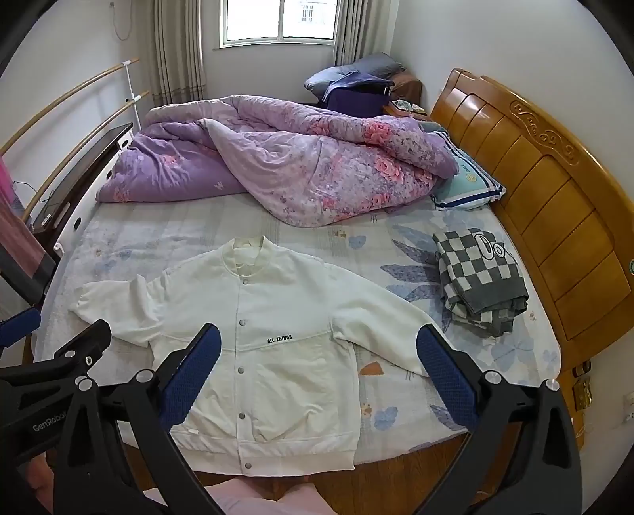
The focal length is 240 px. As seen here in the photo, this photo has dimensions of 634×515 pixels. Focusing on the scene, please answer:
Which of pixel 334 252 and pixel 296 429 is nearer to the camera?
pixel 296 429

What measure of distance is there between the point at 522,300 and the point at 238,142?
1185 mm

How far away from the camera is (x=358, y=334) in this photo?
1.924ft

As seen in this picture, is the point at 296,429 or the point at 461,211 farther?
the point at 461,211

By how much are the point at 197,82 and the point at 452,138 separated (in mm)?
2834

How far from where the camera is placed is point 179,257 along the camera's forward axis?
0.702 m

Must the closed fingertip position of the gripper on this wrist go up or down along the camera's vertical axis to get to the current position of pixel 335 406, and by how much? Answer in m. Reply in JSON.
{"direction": "down", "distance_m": 0.311}

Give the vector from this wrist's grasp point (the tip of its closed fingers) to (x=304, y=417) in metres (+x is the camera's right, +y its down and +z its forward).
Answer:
(-0.031, 0.327, 0.336)

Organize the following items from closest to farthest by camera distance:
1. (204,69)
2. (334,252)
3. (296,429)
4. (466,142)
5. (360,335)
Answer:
(296,429), (360,335), (334,252), (466,142), (204,69)

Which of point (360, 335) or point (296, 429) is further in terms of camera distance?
point (360, 335)

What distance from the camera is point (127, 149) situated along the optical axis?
0.909m

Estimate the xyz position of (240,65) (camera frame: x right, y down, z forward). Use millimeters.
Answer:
(-939, -2306, 2156)

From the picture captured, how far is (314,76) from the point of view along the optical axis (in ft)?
6.819

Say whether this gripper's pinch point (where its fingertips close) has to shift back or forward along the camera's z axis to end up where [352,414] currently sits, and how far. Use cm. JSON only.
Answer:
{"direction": "forward", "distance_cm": 34.9}

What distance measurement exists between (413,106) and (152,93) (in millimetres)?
3108

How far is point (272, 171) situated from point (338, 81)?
162.3 centimetres

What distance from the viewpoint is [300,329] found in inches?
23.49

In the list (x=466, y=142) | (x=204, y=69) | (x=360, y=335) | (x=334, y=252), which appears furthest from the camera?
(x=204, y=69)

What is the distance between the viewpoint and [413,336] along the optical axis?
609mm

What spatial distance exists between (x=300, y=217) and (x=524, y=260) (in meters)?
1.011

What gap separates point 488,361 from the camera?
0.574 meters

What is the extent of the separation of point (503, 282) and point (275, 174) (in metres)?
0.875

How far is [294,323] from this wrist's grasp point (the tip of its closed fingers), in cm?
50.1

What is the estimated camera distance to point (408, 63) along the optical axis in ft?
5.995

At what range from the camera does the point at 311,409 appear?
18.87 inches

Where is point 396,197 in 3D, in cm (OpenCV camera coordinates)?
(28.9, -22.1, 84.9)

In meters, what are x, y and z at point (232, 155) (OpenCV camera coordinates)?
(-0.334, -0.392, 0.845)
